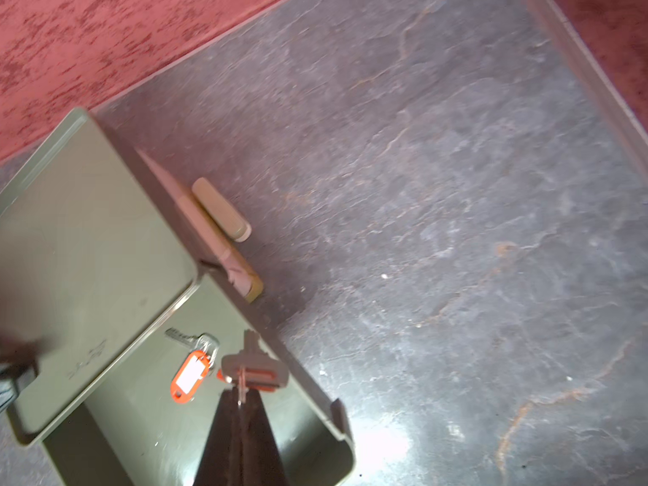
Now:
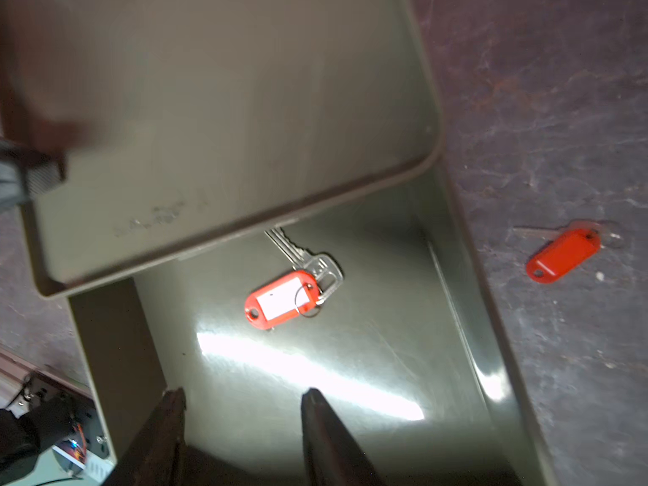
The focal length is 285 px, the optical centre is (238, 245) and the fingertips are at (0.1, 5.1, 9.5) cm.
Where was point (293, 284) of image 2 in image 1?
[193, 362]
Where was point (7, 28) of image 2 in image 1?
out of view
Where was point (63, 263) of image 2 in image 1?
[34, 419]
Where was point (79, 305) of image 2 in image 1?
[52, 443]
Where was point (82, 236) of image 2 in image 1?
[46, 390]
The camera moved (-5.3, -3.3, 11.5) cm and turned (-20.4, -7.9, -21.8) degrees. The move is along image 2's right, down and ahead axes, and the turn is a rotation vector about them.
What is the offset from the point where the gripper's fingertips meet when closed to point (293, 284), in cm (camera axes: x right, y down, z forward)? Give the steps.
Same point in image 1: (193, 362)
Lens distortion: small
Corrected for the turn = (193, 362) rotated by (20.4, 7.9, 21.8) degrees = (215, 240)
Parallax in x = 215 - 293 = -78 px
Pixels from centre = 215 - 238 = -23 px
Depth = (focal length * move right - pixels from centre * move ahead) / parallax = (285 * (-5.3) - (-23) * 11.5) / (-78) = (-1510.5 - (-264.5)) / (-78) = -1246 / (-78) = 16.0 cm
Right of the camera = (x - centre x) * depth / focal length = (293 - 238) * 16.0 / 285 = 3.1 cm
Down from the camera = (y - centre y) * depth / focal length = (284 - 245) * 16.0 / 285 = 2.2 cm
From the fingertips = (right, down, depth) - fingertips = (3.1, 2.2, 16.0) - (0.1, 5.1, 9.5) = (3.0, -2.9, 6.5) cm
Would the fingertips close on that exact spot? no
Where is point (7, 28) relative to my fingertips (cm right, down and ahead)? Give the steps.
Same point in image 1: out of view, so can't triangulate
Depth ~ 16.8 cm
Right of the camera ~ -13.7 cm
Down from the camera ~ -12.0 cm
From the fingertips = (right, down, depth) - fingertips = (-13.7, -12.0, 16.8) - (0.1, 5.1, 9.5) = (-13.8, -17.1, 7.3) cm
Would the fingertips close on that exact spot? no
